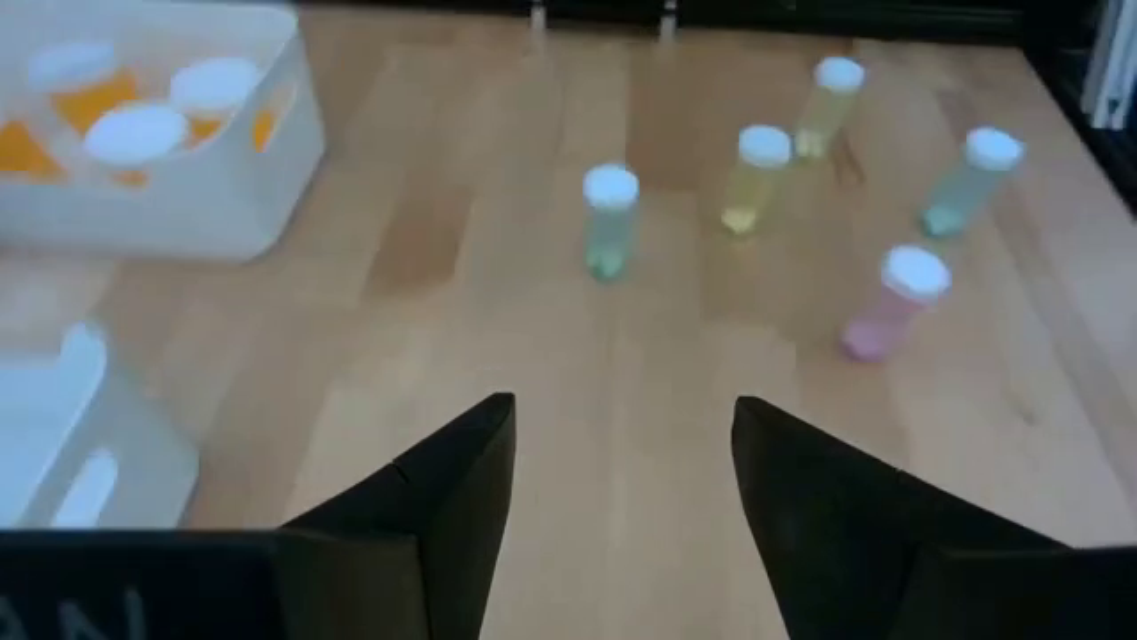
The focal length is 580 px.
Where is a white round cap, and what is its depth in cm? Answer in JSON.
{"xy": [139, 132], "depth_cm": 28.2}
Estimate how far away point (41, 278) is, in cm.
31.7
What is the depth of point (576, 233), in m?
0.35
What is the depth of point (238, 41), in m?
0.34
